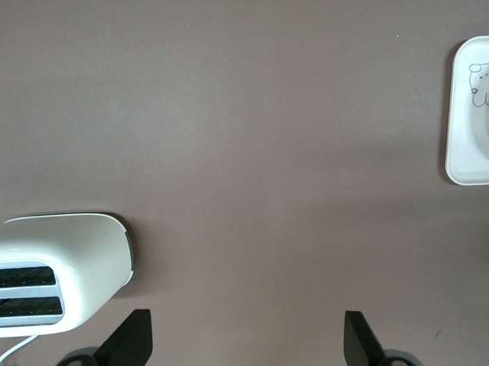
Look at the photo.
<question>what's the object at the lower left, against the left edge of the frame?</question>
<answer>a white two-slot toaster</answer>
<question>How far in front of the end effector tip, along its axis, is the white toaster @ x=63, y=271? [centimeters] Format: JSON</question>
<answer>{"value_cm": 23.5}</answer>
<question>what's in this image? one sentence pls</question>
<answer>A mostly empty grey-brown surface with a white two-slot toaster on the left, part of a white dish on the right, and black gripper fingers at the bottom.</answer>
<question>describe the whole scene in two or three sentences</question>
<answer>A plain grey-brown surface fills most of the view. A white toaster with two slots and a white cord sits at the lower left, and a white dish with a line-drawn cartoon is cut off at the right edge. Two black gripper fingers poke in from the bottom.</answer>
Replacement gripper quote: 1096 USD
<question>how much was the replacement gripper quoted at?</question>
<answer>1096 USD</answer>
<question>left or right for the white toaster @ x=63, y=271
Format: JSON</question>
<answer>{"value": "left"}</answer>
